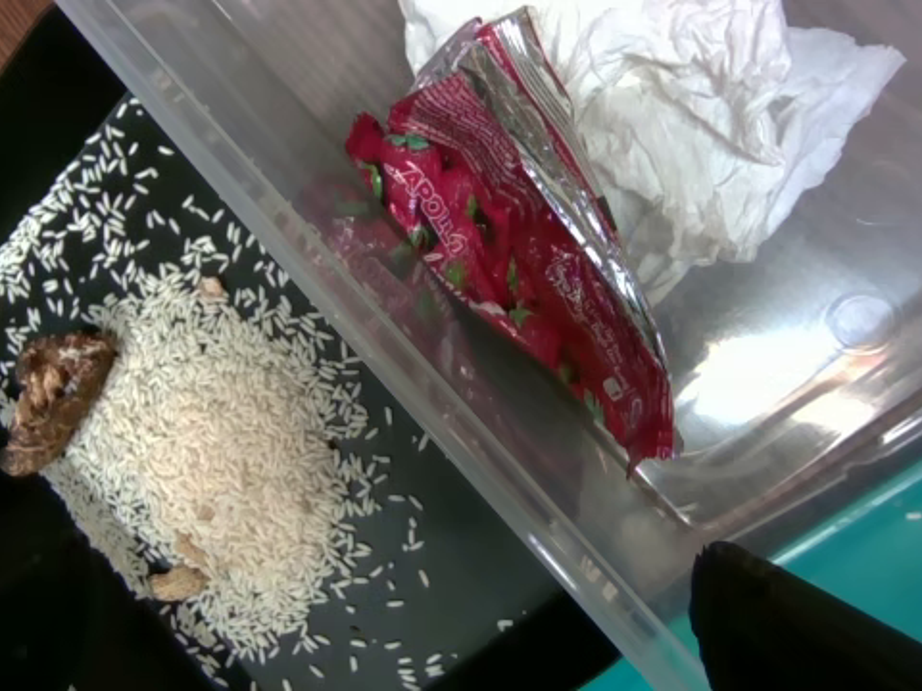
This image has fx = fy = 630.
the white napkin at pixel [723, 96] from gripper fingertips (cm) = 14.8
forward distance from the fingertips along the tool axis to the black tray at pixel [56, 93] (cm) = 17.3
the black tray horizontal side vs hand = left
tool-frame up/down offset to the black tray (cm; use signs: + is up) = 5.6
